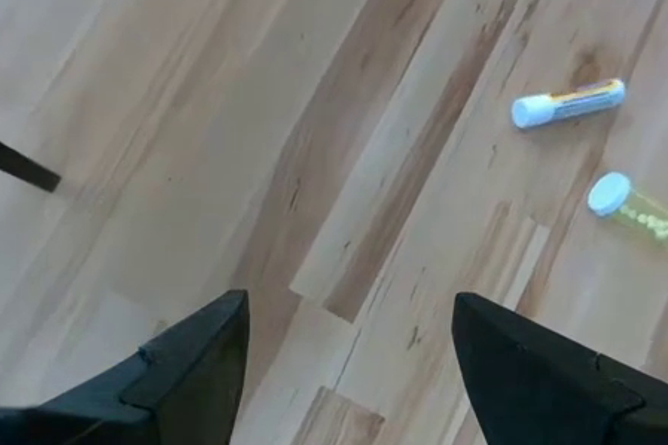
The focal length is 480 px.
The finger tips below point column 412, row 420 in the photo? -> no
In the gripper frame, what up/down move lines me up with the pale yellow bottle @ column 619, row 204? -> down 1.2 inches
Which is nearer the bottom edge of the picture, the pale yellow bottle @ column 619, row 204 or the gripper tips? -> the gripper tips
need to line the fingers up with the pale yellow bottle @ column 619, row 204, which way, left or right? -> right
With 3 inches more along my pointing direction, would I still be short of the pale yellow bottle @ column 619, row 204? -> yes
